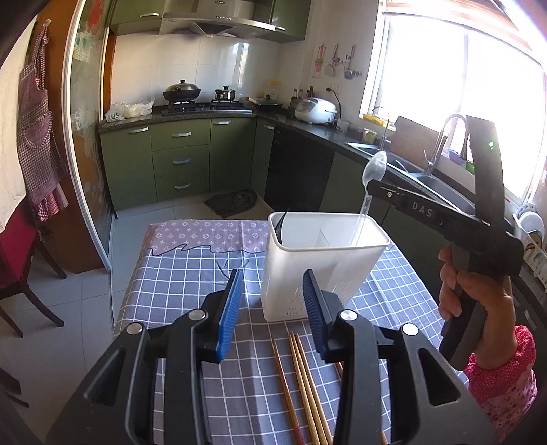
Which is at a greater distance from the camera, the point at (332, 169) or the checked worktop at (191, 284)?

My answer is the point at (332, 169).

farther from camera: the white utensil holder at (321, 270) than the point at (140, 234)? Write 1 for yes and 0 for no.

0

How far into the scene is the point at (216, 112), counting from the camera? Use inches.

Roughly 55.5 in.

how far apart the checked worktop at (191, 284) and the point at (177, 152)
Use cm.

That's roughly 142.2 cm.

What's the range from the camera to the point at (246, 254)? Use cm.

I'd say 40.0 cm.

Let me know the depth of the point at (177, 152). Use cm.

It's roughly 144.1 cm from the lens.

